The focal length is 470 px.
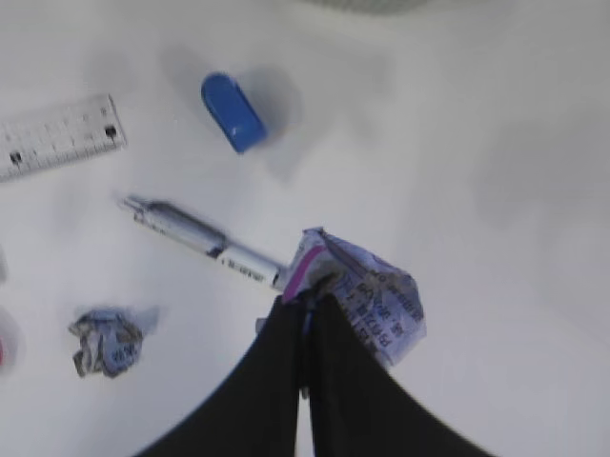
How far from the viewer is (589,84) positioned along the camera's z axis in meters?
0.277

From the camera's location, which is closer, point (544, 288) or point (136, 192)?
point (136, 192)

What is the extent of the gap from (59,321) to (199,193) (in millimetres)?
108

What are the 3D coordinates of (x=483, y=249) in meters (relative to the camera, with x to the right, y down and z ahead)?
(0.107, 0.024, 0.284)

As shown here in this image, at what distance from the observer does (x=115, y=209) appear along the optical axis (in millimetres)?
265

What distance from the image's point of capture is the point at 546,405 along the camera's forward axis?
296 millimetres

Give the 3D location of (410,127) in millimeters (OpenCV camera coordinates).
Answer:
(60, -48, 272)

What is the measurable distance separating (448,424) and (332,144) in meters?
0.188

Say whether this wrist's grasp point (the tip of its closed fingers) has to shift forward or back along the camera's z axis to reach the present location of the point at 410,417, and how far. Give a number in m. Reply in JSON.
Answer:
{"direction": "back", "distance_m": 0.053}

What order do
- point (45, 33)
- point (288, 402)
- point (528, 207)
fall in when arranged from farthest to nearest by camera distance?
point (528, 207) → point (45, 33) → point (288, 402)

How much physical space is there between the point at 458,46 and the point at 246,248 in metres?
0.168

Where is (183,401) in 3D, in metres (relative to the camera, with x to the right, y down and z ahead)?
(-0.073, 0.114, 0.279)

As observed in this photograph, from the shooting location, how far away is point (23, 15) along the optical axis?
0.249 metres

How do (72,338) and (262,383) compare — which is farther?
(72,338)

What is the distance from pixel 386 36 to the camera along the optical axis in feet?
0.868

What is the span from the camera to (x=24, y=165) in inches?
10.02

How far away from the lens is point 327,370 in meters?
0.083

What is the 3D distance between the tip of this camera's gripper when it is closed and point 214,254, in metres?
0.151

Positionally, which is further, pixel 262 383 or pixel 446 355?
pixel 446 355

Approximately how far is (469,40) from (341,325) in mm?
225

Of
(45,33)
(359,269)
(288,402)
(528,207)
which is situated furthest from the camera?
(528,207)

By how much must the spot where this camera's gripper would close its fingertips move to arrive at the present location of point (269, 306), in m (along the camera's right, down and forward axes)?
(-0.021, 0.032, 0.156)

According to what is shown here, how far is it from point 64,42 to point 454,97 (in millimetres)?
217

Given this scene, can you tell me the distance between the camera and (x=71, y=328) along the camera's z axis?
10.12 inches

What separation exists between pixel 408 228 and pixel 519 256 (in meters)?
0.071

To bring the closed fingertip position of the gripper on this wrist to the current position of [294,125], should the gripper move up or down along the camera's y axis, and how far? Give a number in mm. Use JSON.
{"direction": "up", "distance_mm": 74}

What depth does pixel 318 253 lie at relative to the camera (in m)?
0.117
